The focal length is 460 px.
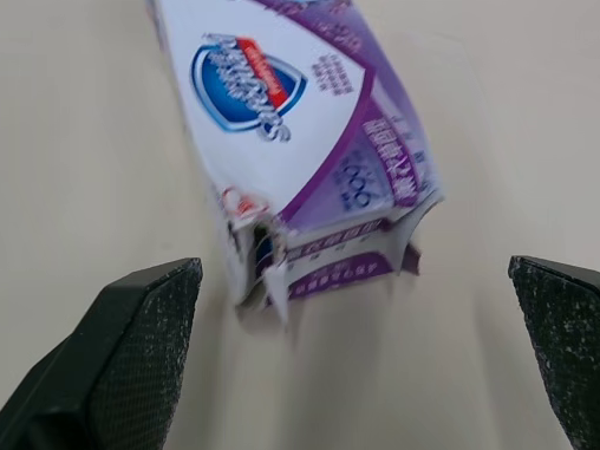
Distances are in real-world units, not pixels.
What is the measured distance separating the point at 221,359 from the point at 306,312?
0.94 inches

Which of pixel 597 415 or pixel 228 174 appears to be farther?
pixel 228 174

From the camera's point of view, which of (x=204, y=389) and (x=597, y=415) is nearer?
(x=597, y=415)

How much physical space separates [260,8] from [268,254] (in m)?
0.080

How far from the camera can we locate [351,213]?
3.96 inches

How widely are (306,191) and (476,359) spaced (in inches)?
2.35

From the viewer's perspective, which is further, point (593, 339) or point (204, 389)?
point (204, 389)

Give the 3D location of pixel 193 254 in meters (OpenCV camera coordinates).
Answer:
(-0.029, 0.008, 0.125)

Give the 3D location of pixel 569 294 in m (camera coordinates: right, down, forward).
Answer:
(0.047, 0.012, 0.078)

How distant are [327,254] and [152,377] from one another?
0.048 metres

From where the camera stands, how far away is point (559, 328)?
8.2 cm

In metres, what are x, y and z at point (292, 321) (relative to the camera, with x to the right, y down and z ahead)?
(-0.002, 0.024, 0.116)

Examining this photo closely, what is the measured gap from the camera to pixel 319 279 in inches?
4.47

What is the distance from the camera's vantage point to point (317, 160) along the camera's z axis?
0.107 m

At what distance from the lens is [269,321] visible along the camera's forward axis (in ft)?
0.379

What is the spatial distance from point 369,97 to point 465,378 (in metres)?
0.074

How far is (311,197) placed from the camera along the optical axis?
0.333ft

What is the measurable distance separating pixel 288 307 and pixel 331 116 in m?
0.049

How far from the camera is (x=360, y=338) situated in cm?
11.6

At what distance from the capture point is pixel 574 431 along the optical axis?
7.6 centimetres

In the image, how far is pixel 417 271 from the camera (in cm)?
12.5
